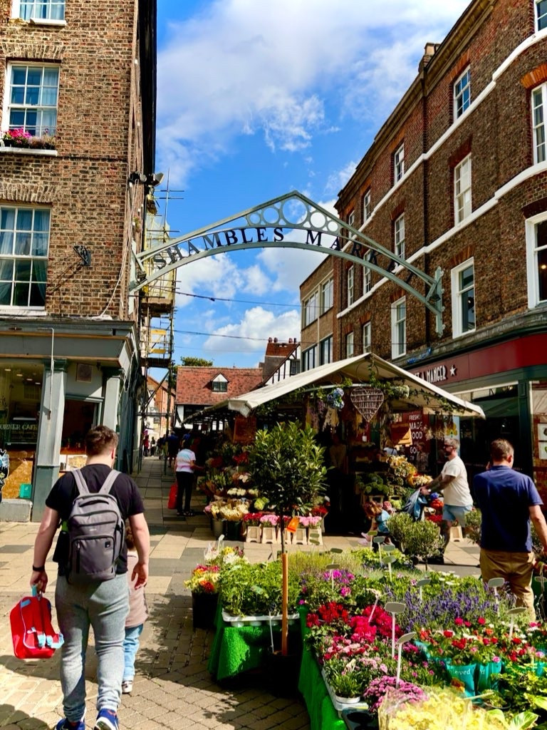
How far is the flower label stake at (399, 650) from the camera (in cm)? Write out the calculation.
Opposite edges: (414, 632), (396, 686)
Real span ≈ 29.6 cm
Apparent span = √((414 - 396)² + (686 - 632)²) = 57 px
Focal length ≈ 570 px
Distance from the camera = focal length × real span / apparent span = 570 × 29.6 / 57 = 296.0 cm
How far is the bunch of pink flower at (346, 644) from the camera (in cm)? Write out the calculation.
Opposite edges: (324, 650), (374, 640)
Real span ≈ 31.2 cm
Apparent span = √((374 - 324)² + (650 - 640)²) = 51 px
Distance from the camera = focal length × real span / apparent span = 570 × 31.2 / 51 = 348.7 cm
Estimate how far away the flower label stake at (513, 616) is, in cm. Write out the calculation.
Opposite edges: (525, 608), (509, 640)
Real span ≈ 21.6 cm
Apparent span = √((525 - 509)² + (640 - 608)²) = 36 px
Distance from the camera = focal length × real span / apparent span = 570 × 21.6 / 36 = 342.0 cm
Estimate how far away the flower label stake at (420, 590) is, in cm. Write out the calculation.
Opposite edges: (428, 578), (419, 601)
Real span ≈ 18.1 cm
Apparent span = √((428 - 419)² + (601 - 578)²) = 25 px
Distance from the camera = focal length × real span / apparent span = 570 × 18.1 / 25 = 412.7 cm
